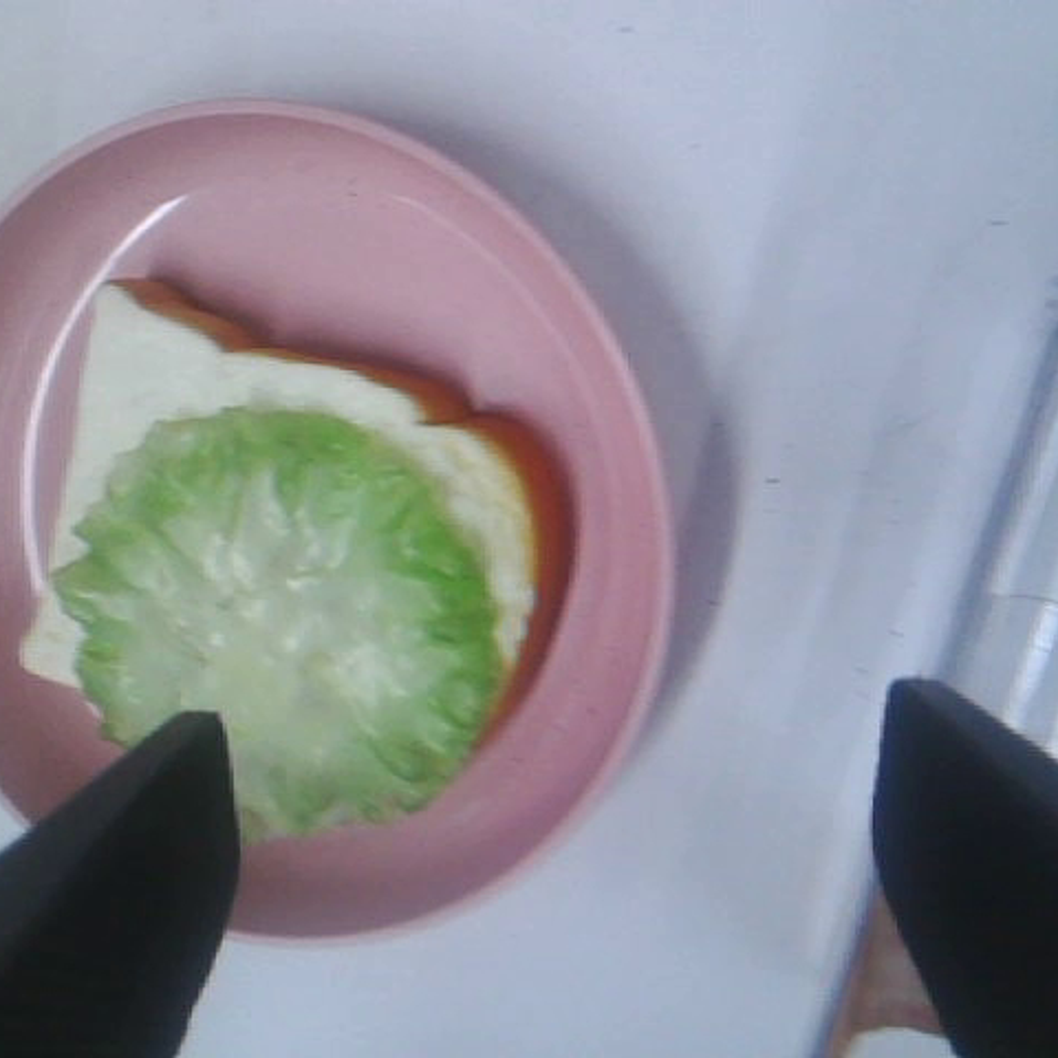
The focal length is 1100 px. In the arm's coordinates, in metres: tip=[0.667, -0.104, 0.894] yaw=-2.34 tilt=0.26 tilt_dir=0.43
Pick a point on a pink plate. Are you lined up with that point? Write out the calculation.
Pink plate: at (305, 221)
Where the gripper would land: (664, 475)
Offset right in the picture ≈ -0.096 m
Offset up in the picture ≈ 0.052 m
Picture right, in the arm's axes = (cos(yaw), sin(yaw)) = (cos(-2.34), sin(-2.34)) = (-0.696, -0.718)
Picture up, in the arm's axes = (-sin(yaw), cos(yaw)) = (0.718, -0.696)
Move = offset right * picture right + offset up * picture up = -0.096 * (-0.696, -0.718) + 0.052 * (0.718, -0.696) = (0.104, 0.033) m
Target = tip + move = (0.667, -0.104) + (0.104, 0.033) = (0.771, -0.071) m
Length of the move = sqrt(0.104^2 + 0.033^2) = 0.109 m
Lined up (within 0.02 m)? 0.109 >= 0.02, so no
